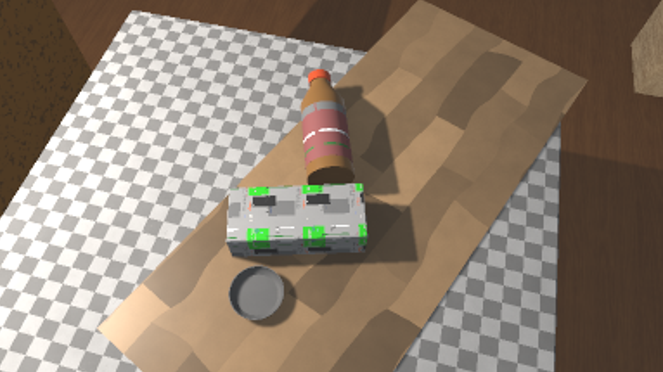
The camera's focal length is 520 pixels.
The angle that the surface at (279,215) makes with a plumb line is 90 deg.
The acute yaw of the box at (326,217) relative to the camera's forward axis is 86 deg.
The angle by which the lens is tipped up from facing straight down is 29 deg.
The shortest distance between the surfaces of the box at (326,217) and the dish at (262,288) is 16 mm.
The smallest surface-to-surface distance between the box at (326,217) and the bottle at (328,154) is 15 mm.
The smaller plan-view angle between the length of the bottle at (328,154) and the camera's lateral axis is 84 deg.
